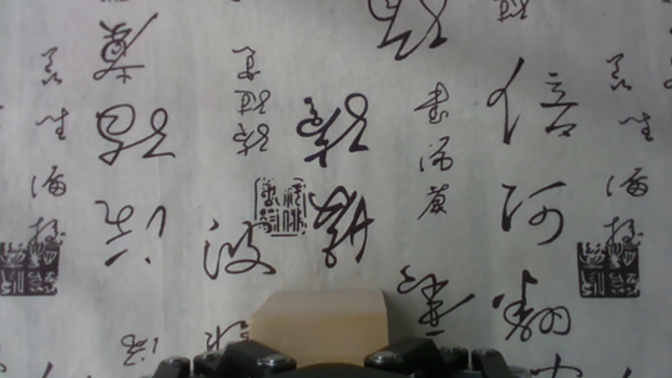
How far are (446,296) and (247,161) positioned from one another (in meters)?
0.129

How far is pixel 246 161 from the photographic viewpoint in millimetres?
305

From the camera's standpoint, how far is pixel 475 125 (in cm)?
29.7

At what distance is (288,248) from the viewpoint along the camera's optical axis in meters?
0.303

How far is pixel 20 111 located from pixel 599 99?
311 millimetres

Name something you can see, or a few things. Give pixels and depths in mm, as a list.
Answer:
- block (317, 326): 244 mm

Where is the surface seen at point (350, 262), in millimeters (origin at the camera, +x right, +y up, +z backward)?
(8, -39, -301)

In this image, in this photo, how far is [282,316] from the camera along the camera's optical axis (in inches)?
9.78

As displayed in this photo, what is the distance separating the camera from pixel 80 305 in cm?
30.7

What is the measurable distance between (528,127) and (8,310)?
29.5cm

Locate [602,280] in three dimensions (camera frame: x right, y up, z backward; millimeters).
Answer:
(139, -47, -294)

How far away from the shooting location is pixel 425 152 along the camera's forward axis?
0.300 metres

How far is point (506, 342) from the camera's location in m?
0.296

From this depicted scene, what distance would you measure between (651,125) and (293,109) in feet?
0.614

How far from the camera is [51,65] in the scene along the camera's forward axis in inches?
12.27
